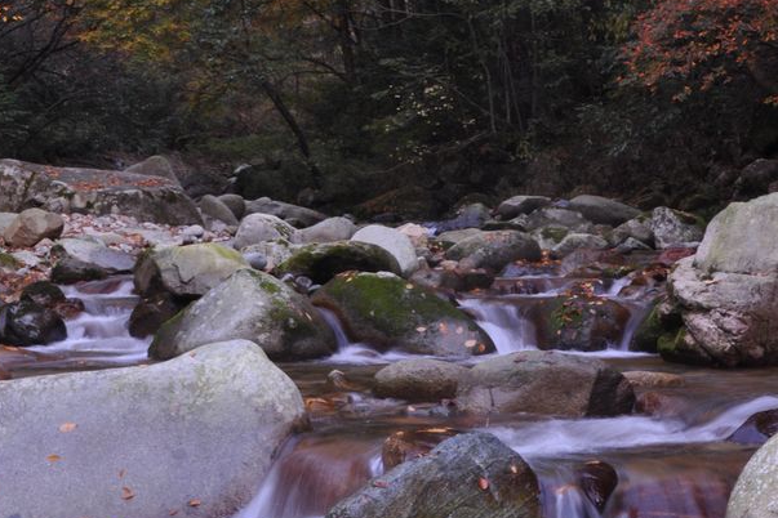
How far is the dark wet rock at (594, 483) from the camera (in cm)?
491.4
